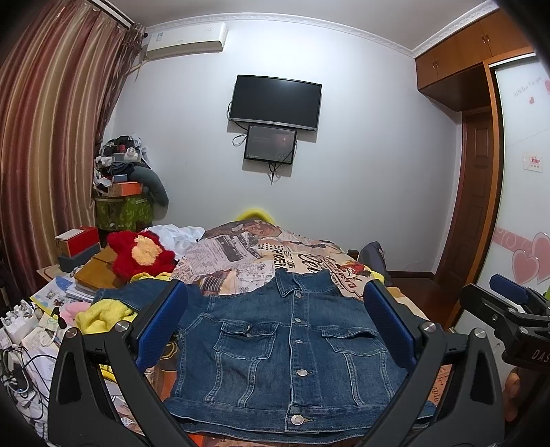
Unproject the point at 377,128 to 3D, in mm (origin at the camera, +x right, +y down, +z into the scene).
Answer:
(936, -857, 1654)

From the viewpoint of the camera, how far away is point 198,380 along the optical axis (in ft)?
0.878

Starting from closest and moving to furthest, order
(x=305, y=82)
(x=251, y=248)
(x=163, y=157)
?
(x=251, y=248), (x=305, y=82), (x=163, y=157)

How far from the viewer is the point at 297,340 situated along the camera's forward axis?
0.379 meters

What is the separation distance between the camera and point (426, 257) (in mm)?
1963

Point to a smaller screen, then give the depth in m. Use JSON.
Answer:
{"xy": [270, 143], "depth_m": 1.631}

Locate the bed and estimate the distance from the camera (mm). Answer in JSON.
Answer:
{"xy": [240, 254], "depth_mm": 884}

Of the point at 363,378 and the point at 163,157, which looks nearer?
the point at 363,378

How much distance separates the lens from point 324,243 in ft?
3.630

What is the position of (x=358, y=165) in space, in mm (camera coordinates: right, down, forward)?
(730, -498, 1742)

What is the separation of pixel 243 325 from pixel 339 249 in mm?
755

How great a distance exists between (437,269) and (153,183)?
3.086 meters

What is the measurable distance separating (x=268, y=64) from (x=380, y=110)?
43.65 inches

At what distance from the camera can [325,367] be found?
28.0cm

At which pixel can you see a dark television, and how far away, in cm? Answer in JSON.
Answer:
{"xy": [276, 98], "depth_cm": 154.7}

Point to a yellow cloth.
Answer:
(99, 314)

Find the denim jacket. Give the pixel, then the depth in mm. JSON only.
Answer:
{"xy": [293, 350], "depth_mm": 331}

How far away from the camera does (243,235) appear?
1.014 metres

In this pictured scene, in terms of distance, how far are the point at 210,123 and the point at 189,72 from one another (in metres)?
0.623

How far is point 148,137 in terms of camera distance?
166.8 cm

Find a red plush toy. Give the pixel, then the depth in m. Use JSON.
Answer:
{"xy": [141, 254], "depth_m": 0.657}

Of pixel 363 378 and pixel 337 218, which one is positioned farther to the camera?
pixel 337 218

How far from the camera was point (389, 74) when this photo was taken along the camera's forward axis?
59.29 inches
